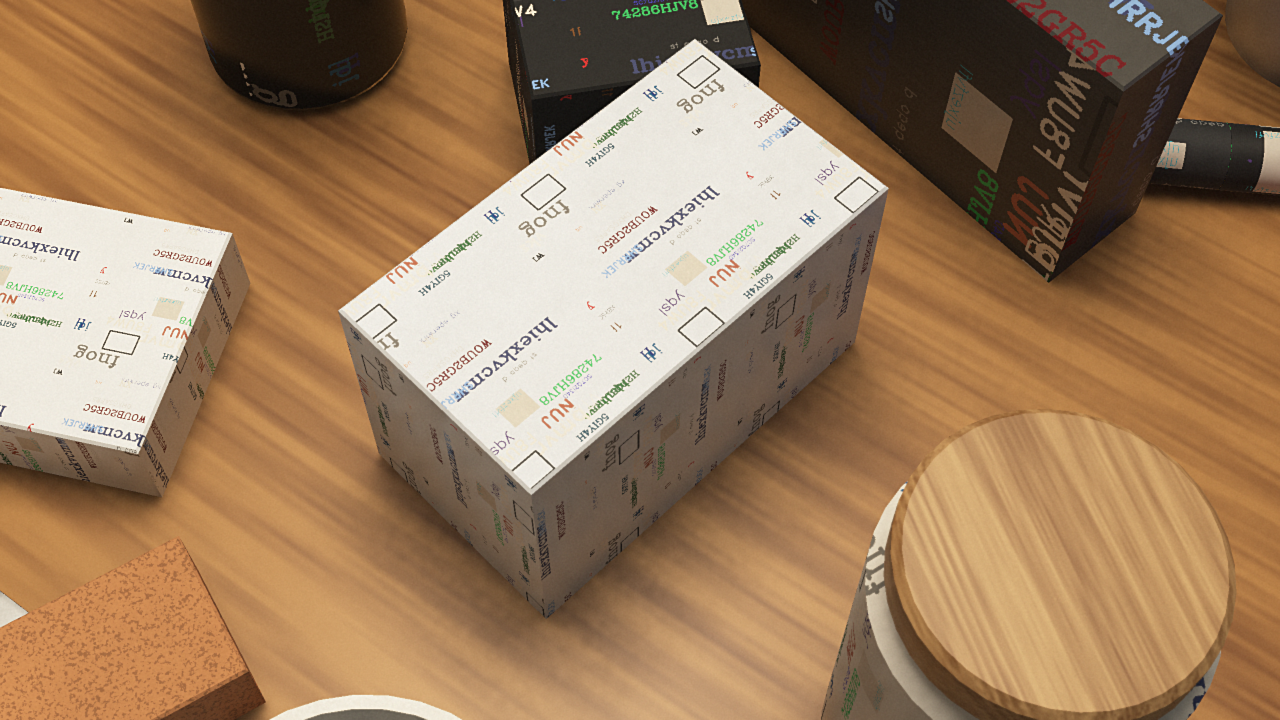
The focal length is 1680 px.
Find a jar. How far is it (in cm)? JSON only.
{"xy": [1038, 582], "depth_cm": 32.9}
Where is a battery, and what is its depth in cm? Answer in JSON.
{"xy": [1221, 157], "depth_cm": 51.4}
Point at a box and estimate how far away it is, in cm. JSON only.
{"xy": [615, 320], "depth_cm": 41.3}
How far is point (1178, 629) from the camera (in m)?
0.33
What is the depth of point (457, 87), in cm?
55.1
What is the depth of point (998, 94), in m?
0.48
